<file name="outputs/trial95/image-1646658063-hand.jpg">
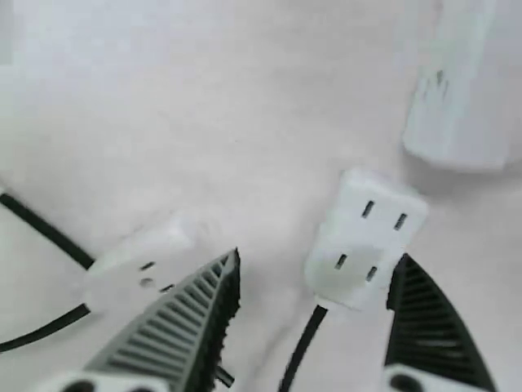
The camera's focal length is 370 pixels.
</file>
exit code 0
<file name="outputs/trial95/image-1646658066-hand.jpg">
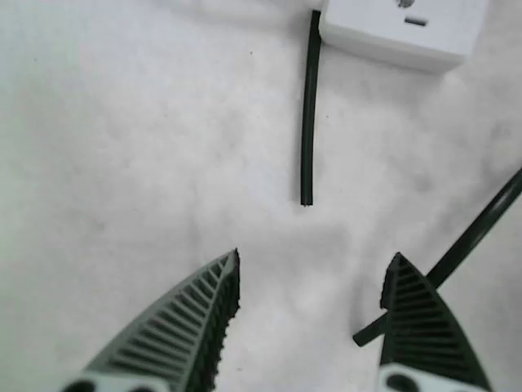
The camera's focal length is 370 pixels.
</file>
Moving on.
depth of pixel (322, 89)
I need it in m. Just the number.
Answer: 0.126
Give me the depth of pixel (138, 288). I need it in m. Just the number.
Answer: 0.142
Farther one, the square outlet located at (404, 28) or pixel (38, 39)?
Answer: pixel (38, 39)
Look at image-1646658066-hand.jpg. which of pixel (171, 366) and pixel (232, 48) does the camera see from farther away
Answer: pixel (232, 48)
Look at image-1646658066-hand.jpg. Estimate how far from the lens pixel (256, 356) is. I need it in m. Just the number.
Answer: 0.140
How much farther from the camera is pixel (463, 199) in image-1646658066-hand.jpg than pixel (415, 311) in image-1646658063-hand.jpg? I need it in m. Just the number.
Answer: 0.028
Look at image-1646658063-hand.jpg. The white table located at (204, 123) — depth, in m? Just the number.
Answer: 0.118
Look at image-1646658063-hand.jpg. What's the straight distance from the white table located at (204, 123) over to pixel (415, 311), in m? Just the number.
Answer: 0.081
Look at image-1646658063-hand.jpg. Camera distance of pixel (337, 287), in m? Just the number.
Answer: 0.143
